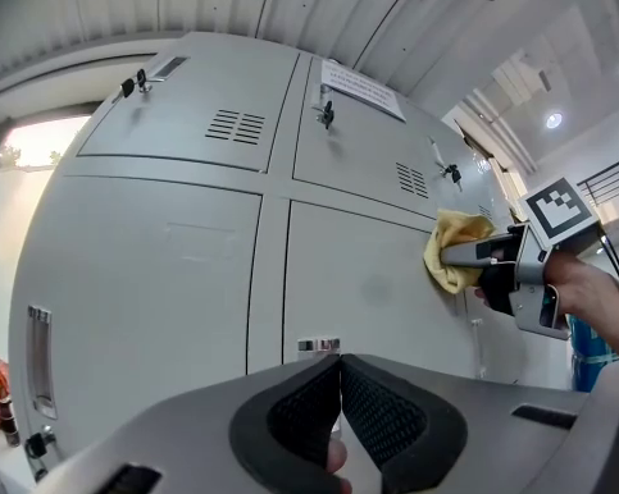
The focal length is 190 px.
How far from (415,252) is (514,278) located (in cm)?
13.3

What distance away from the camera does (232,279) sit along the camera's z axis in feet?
0.56

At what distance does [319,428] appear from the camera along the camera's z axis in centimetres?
7.2

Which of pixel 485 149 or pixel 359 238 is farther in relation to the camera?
pixel 485 149

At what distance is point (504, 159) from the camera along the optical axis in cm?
344.0

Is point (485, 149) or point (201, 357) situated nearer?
point (201, 357)

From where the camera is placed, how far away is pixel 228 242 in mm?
181

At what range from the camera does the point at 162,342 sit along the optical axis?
5.28 inches

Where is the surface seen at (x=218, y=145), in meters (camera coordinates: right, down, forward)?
(-0.111, -0.123, 0.214)

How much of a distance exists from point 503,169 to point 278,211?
6549mm

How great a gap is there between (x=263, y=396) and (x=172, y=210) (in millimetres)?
187

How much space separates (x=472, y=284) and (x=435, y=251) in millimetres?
70

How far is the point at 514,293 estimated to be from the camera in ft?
0.44

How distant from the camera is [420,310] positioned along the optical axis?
0.716ft

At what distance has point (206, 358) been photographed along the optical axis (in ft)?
0.46

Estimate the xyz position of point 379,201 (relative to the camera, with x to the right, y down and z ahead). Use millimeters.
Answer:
(99, -66, 261)

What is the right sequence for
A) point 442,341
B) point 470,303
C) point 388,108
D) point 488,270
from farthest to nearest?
point 388,108 > point 470,303 > point 442,341 > point 488,270

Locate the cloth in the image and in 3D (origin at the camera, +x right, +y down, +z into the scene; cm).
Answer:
[442, 270], at (17.7, 3.0, 22.1)
